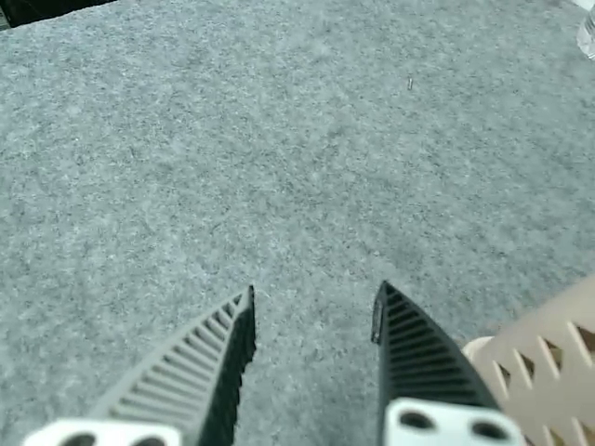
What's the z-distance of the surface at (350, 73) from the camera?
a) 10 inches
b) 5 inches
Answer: a) 10 inches
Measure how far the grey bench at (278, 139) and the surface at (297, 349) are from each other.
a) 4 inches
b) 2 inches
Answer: a) 4 inches
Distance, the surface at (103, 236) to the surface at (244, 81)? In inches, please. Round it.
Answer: 4 inches
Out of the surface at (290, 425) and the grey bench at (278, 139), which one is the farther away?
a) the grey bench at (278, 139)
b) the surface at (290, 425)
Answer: a) the grey bench at (278, 139)
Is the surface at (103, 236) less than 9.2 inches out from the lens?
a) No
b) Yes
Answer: b) Yes
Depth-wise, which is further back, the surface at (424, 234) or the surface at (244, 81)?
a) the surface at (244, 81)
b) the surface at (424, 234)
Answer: a) the surface at (244, 81)
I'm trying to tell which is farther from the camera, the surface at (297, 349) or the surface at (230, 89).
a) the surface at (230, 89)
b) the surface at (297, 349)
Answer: a) the surface at (230, 89)
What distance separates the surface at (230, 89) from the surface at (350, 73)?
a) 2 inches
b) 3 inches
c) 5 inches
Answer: b) 3 inches
